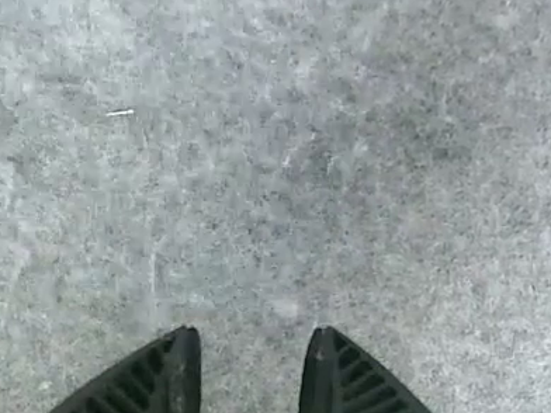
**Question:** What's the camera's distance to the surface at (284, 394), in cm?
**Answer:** 20.0

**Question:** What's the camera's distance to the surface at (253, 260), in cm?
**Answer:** 19.3

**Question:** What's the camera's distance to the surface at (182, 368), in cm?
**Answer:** 12.0

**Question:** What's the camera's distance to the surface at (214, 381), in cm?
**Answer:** 19.5

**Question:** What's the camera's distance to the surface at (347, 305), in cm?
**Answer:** 20.1

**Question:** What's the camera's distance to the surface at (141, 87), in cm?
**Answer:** 18.1

